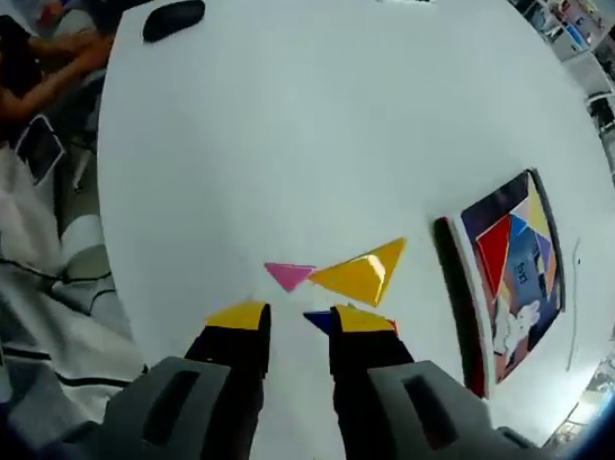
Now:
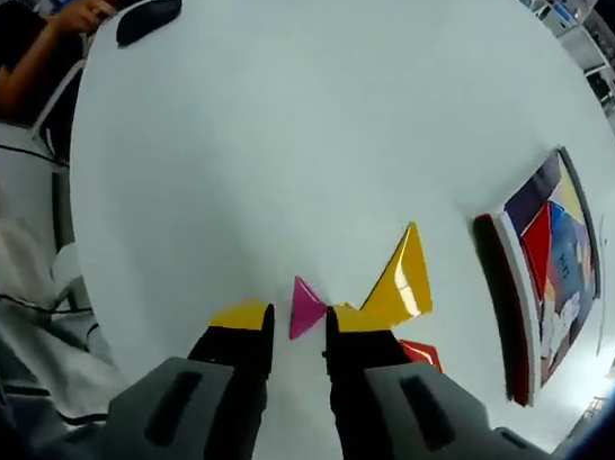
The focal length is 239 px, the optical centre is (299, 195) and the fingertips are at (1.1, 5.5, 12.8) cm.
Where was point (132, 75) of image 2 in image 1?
[157, 72]
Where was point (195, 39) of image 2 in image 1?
[213, 44]
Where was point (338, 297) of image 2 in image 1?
[310, 289]
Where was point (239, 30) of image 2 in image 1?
[255, 41]
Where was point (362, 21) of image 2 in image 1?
[364, 40]
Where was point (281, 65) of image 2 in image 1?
[289, 77]
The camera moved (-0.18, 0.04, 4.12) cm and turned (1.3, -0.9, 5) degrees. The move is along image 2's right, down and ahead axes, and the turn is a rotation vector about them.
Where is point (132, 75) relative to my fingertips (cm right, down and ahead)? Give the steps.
Same point in image 1: (157, 72)
Lens distortion: too large to triangulate
Estimated depth ≈ 17.7 cm
Right of the camera ≈ -17.1 cm
Down from the camera ≈ -12.3 cm
Offset = (right, down, depth) − fingertips = (-17.1, -12.3, 17.7) − (1.1, 5.5, 12.8) = (-18.2, -17.8, 4.9) cm
If I closed now, would that point be between the fingertips? no
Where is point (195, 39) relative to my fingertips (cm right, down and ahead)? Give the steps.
Same point in image 1: (213, 44)
Lens distortion: too large to triangulate
Estimated depth ≈ 18.3 cm
Right of the camera ≈ -10.3 cm
Down from the camera ≈ -15.4 cm
Offset = (right, down, depth) − fingertips = (-10.3, -15.4, 18.3) − (1.1, 5.5, 12.8) = (-11.4, -20.9, 5.5) cm
If I closed now, would that point be between the fingertips? no
